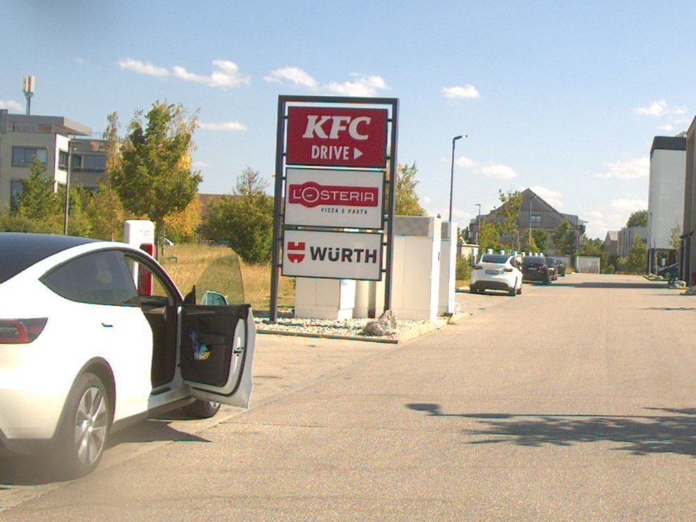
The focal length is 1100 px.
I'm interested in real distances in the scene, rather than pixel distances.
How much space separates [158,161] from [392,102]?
701 inches

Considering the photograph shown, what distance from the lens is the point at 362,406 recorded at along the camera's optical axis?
11.5 m

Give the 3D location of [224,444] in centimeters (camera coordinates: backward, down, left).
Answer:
(-925, 145, 102)

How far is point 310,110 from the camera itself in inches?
857

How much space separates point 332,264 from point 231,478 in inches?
552

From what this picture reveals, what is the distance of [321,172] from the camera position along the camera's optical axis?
71.3 ft

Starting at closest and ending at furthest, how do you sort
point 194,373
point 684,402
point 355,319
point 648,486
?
point 648,486, point 194,373, point 684,402, point 355,319

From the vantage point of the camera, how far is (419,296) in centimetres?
2442

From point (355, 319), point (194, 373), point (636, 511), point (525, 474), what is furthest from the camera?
point (355, 319)

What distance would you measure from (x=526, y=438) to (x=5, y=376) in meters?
4.44

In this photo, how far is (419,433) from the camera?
32.5ft

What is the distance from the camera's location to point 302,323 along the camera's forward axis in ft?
71.3

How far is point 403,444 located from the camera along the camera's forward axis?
9.18m

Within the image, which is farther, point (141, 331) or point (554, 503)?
point (141, 331)

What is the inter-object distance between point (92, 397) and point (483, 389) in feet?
20.4

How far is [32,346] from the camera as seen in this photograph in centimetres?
732

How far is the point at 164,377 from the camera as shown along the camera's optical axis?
1010 cm

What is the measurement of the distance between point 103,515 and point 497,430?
4248 mm

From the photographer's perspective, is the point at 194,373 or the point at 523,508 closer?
the point at 523,508

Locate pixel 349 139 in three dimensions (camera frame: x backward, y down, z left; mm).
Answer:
(-21608, -2272, -45)

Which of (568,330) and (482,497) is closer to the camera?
(482,497)

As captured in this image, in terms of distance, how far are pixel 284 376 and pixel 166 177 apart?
24646mm

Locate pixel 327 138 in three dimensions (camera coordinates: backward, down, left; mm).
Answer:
(-21714, -2283, 383)
